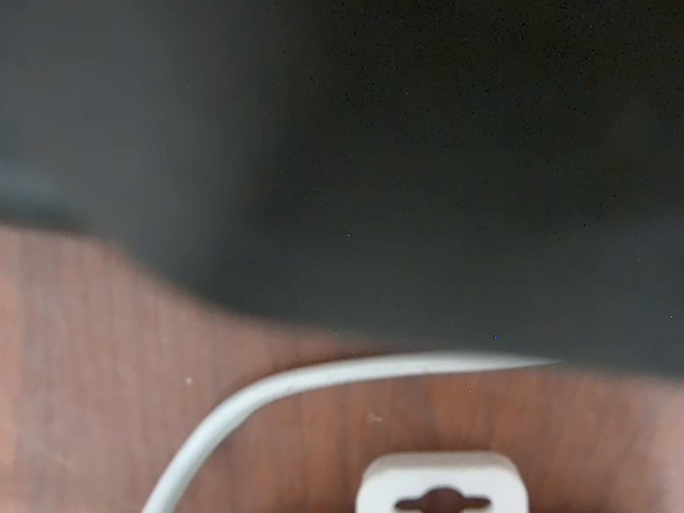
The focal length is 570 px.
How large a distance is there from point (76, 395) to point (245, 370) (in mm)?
27

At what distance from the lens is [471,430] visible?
88 millimetres

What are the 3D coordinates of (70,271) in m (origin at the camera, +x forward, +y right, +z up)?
(0.093, -0.038, -0.003)

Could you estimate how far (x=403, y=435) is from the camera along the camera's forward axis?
90 mm

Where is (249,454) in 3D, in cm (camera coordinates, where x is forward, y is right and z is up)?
(9.6, -1.4, -3.1)

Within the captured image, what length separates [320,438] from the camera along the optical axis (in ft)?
0.30

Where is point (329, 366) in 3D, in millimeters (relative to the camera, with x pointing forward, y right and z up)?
(89, -1, -16)

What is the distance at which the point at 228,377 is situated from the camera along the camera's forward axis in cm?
9.3

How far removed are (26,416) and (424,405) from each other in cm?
6.4

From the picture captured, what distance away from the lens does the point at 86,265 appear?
92 mm

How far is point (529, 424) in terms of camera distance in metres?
0.09

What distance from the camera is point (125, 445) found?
99 millimetres

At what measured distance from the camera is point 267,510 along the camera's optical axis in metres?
0.10

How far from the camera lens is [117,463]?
0.10 metres
